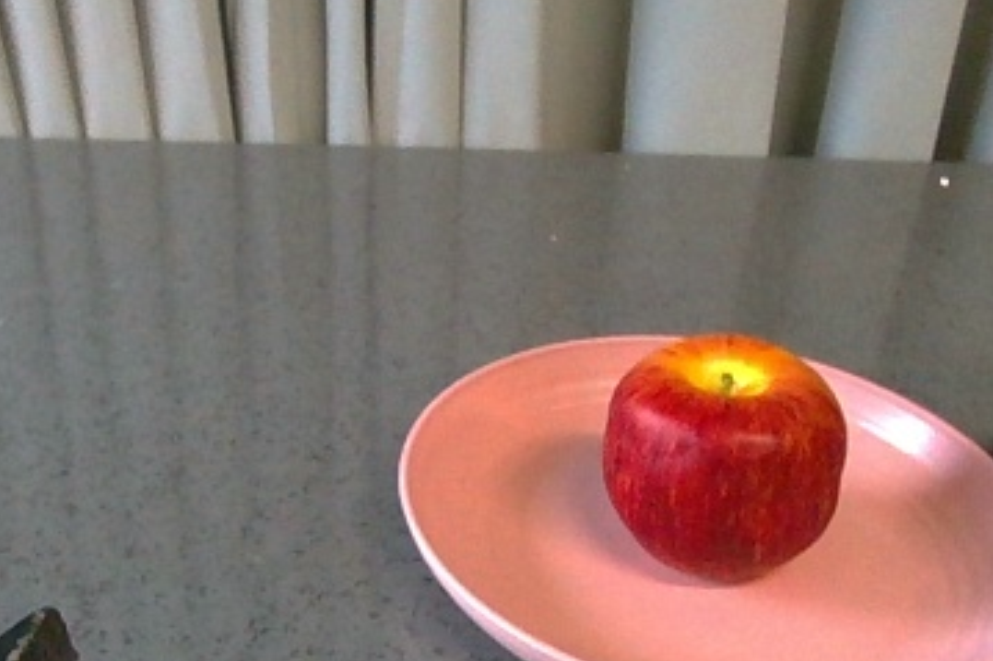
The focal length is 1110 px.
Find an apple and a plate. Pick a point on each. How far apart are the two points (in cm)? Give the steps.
Apple: pixel (726, 430), depth ≈ 30.1 cm
Plate: pixel (878, 626), depth ≈ 31.8 cm
Difference across the image ≈ 7.5 cm
Depth difference = 31.8 − 30.1 = 1.7 cm
Distance = √(difference across the image² + depth difference²) = √(7.5² + 1.7²) = 7.7 cm
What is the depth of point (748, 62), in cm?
69.5
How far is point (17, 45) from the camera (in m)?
0.69
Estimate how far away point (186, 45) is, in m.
0.69
